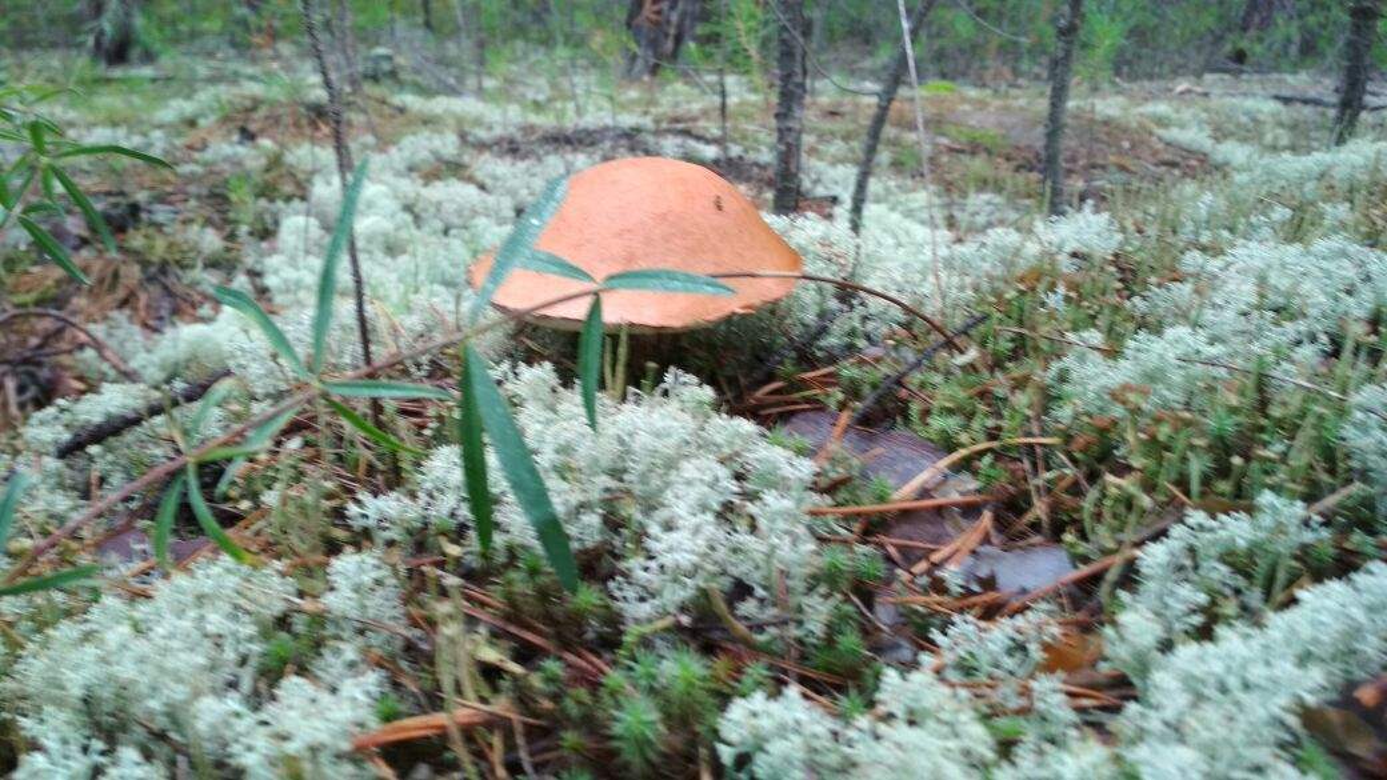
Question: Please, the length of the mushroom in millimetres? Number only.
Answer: 122

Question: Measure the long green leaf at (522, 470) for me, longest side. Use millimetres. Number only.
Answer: 68

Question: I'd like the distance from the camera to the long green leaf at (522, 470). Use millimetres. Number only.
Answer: 277

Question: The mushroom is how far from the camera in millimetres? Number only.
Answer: 417

